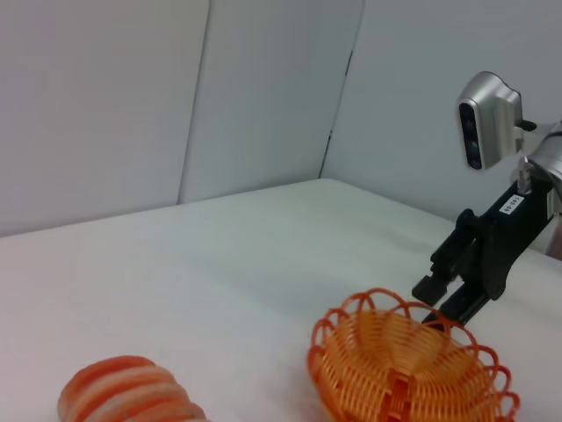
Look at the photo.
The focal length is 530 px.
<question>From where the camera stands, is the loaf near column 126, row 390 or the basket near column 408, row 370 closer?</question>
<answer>The loaf is the nearer one.</answer>
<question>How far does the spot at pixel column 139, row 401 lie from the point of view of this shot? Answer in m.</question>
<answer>About 0.243 metres.</answer>
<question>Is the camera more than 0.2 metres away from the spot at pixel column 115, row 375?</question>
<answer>yep</answer>
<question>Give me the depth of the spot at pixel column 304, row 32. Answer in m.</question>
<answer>0.733 metres, roughly.</answer>
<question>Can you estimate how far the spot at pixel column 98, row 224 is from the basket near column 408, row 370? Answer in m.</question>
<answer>Somewhere around 0.319 metres.</answer>
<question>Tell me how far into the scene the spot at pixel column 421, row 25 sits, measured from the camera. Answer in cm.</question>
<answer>Close to 83.2 centimetres.</answer>
